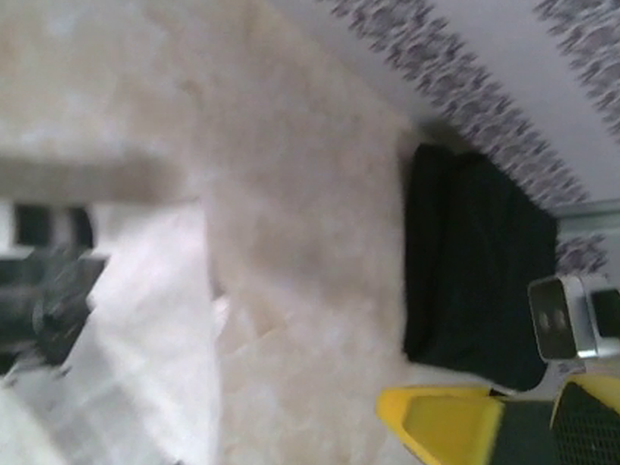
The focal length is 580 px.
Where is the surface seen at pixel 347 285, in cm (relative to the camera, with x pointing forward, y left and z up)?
(50.2, -3.1, -4.4)

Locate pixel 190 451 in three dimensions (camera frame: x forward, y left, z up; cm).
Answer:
(29.9, 6.2, -11.2)

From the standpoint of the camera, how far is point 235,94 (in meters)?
0.410

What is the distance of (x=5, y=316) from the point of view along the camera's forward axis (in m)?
0.237

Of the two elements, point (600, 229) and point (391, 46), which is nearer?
point (391, 46)

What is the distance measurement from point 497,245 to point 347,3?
0.305m

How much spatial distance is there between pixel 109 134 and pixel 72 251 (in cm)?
9.3

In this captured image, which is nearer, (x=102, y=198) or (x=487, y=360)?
(x=102, y=198)

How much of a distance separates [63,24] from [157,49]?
6.6cm

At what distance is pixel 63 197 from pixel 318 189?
232 mm

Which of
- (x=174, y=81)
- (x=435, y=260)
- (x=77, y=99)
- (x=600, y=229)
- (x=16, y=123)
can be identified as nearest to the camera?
(x=16, y=123)

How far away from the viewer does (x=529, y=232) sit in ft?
2.235

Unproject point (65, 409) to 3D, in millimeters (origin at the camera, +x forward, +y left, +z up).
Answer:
(255, 109, -79)

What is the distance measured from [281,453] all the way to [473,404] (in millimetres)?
216

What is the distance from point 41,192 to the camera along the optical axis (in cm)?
28.5

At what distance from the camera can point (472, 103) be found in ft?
1.951

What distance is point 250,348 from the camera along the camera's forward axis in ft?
1.308

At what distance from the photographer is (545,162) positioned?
2.352 feet

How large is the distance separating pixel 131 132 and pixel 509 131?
18.02 inches

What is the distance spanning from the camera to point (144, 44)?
0.347m

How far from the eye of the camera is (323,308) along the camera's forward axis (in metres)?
0.471

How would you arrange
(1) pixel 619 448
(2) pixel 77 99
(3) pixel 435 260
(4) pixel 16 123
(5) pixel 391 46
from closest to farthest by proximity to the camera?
1. (1) pixel 619 448
2. (4) pixel 16 123
3. (2) pixel 77 99
4. (5) pixel 391 46
5. (3) pixel 435 260

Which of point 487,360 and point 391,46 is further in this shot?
point 487,360
